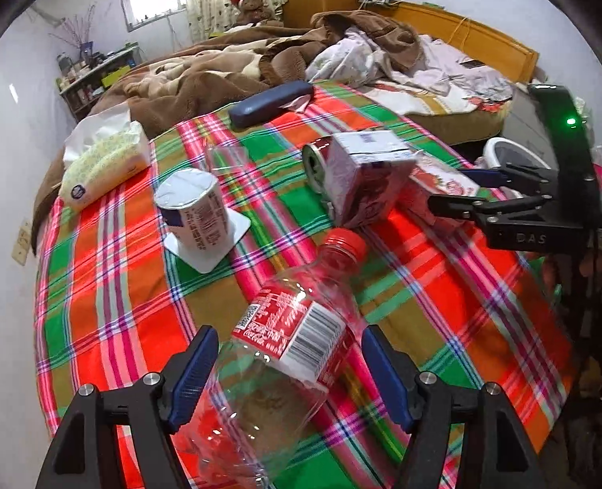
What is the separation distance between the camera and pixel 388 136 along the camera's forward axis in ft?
0.521

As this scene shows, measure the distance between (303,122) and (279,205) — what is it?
6.07 inches

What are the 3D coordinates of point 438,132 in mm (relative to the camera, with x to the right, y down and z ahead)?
(453, -376, 663)

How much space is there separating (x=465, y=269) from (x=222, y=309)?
198 mm

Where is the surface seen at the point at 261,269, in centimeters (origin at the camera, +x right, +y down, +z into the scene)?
(-2.9, 1.8, 17.9)

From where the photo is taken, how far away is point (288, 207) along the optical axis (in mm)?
213

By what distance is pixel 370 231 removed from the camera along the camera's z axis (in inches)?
7.71

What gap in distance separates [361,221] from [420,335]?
0.097 meters

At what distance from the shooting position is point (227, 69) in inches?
22.39

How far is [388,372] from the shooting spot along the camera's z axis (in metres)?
0.078

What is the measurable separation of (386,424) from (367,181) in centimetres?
15.5

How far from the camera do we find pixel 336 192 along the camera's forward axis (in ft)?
0.565

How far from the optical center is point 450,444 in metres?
0.100

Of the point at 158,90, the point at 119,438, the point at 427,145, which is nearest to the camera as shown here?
the point at 119,438

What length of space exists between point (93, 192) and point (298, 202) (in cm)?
26.5

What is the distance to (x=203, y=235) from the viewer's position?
165 millimetres

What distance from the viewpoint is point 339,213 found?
7.06 inches

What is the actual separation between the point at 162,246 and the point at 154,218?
4.1cm

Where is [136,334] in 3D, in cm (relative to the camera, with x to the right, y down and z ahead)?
(-12.7, 6.7, 14.9)

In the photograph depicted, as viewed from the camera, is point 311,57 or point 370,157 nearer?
point 370,157

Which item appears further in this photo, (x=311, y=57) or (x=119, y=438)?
(x=311, y=57)

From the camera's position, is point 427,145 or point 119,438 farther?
point 427,145

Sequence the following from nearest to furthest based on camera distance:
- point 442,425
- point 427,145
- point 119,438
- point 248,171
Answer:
point 442,425 → point 119,438 → point 248,171 → point 427,145
